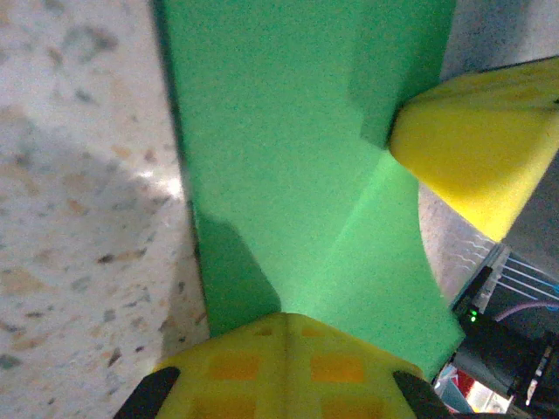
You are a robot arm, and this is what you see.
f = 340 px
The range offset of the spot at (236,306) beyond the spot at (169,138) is 2.7 centimeters.
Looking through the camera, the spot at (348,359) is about 6.8 centimeters away.
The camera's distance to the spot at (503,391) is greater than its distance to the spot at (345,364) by 24.2 centimeters.
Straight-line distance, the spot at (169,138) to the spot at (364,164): 6.1 centimeters.
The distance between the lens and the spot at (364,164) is 9.5 centimeters.
